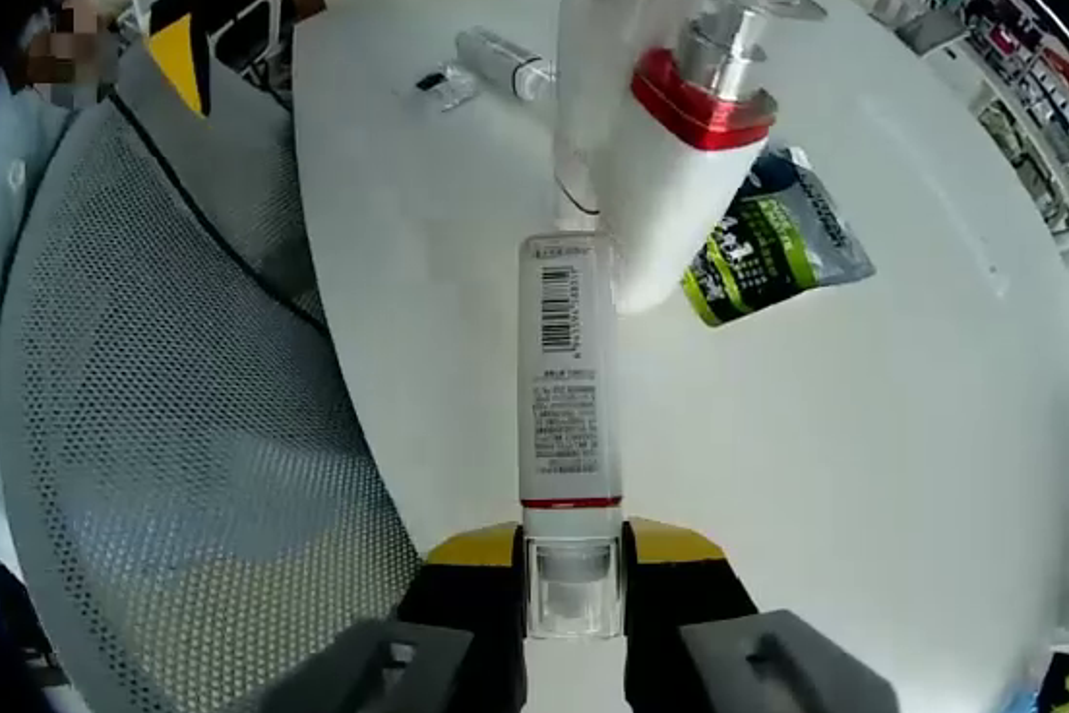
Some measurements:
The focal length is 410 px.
The camera depth at the Revitalift tube is 108 millimeters.
The depth of the small bottle @ (x=516, y=70) is 240 millimeters.
The width of the Revitalift tube is 26 millimeters.
